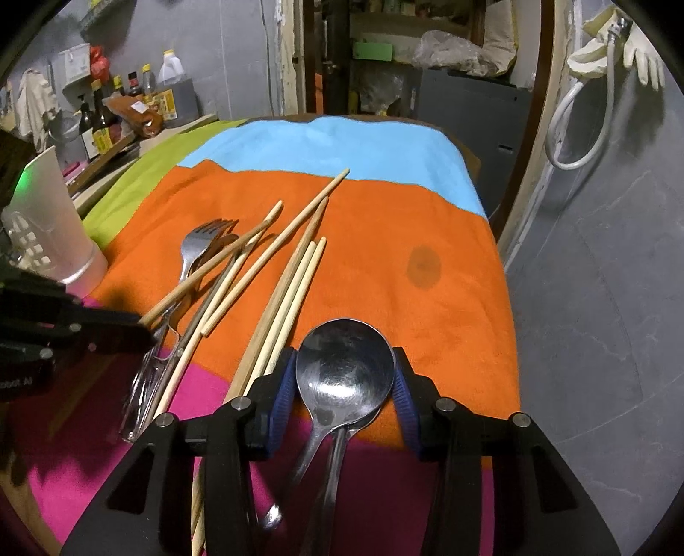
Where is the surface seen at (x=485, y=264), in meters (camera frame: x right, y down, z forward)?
(0.101, -0.014, 0.161)

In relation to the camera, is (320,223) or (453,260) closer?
(453,260)

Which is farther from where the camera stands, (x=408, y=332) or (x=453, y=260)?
(x=453, y=260)

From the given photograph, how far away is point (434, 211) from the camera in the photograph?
0.627ft

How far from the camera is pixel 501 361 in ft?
0.391

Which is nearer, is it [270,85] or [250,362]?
[250,362]

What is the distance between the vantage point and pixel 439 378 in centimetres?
11.2

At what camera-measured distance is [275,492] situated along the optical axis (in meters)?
0.078

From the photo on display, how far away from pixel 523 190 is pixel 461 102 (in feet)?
1.369

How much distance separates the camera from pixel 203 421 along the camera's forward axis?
2.75 inches

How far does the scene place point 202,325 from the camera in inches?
5.10

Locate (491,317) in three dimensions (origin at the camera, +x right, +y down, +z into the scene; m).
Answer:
(0.089, 0.019, 0.135)

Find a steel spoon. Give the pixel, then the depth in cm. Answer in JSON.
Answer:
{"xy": [344, 364], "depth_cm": 10.5}

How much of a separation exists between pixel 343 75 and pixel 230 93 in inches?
33.96

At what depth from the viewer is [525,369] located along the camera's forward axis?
68.3cm

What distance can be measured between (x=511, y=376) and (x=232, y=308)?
0.162 meters

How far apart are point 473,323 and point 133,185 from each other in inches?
15.77

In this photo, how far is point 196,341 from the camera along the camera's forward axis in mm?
124
